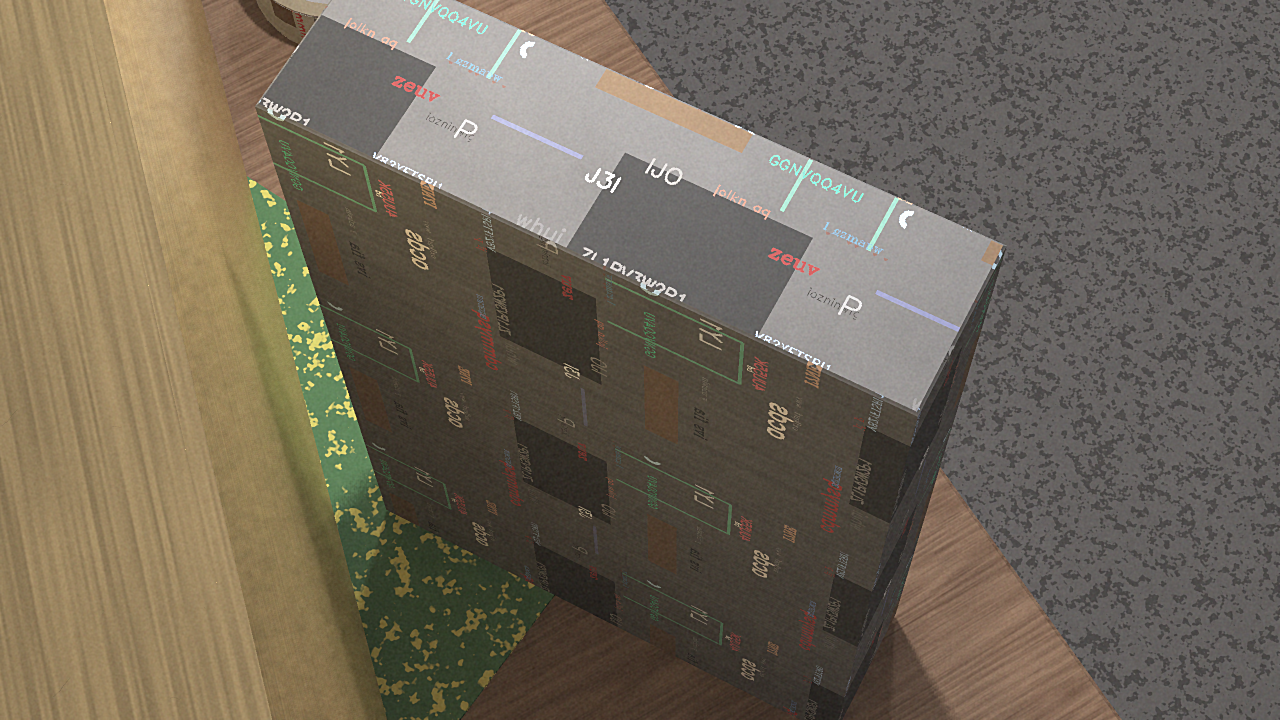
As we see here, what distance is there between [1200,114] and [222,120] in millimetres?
1006

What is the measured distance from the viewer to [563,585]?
0.796 meters

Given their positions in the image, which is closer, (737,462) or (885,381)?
(885,381)

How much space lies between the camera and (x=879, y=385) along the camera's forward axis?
1.728ft

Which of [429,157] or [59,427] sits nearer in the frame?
[59,427]

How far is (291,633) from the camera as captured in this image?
46.0 centimetres

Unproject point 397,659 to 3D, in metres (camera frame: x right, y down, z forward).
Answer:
(-0.091, 0.113, 0.803)

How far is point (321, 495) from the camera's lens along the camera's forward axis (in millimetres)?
769

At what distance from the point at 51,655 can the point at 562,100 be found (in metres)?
0.240

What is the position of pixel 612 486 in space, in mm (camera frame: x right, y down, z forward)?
(-9, 40, 677)

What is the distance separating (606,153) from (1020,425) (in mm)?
1005

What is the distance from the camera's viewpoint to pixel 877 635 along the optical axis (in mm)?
762

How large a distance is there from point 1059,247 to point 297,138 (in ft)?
3.564

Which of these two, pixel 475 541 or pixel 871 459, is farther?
pixel 475 541

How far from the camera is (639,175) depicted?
1.815ft

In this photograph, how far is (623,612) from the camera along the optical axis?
2.582 feet

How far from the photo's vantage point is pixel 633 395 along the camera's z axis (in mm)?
604
